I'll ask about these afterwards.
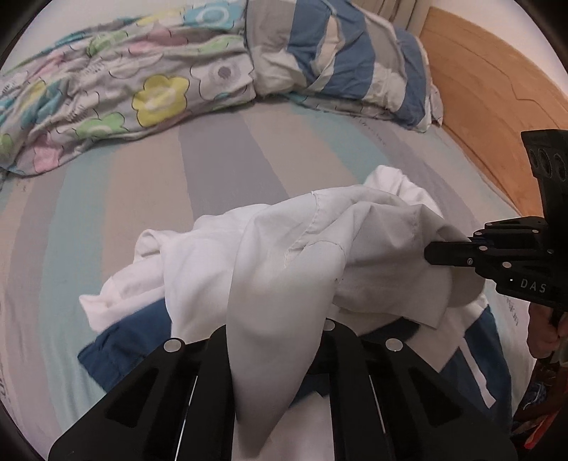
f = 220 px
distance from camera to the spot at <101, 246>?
Looks like 22.1 cm.
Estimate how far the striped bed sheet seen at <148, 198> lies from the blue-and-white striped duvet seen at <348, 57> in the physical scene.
Close to 55.4 cm.
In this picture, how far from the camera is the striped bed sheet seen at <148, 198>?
28.1 cm, roughly.
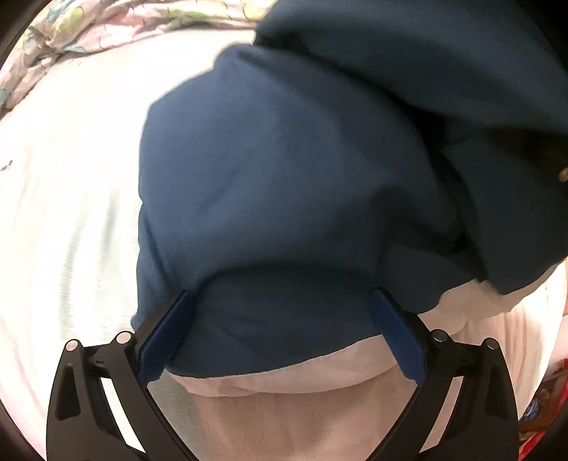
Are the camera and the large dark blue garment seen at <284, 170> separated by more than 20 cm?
No.
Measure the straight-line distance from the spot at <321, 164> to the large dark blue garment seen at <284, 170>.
About 1.7 cm, straight-line.
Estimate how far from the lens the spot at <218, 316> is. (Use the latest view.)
Close to 9.5 cm.
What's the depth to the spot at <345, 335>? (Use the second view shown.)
It's about 9.9 cm away.
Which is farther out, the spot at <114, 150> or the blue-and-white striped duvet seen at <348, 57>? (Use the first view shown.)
The blue-and-white striped duvet seen at <348, 57>, by depth.
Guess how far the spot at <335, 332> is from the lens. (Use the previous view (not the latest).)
7.3 cm, roughly.
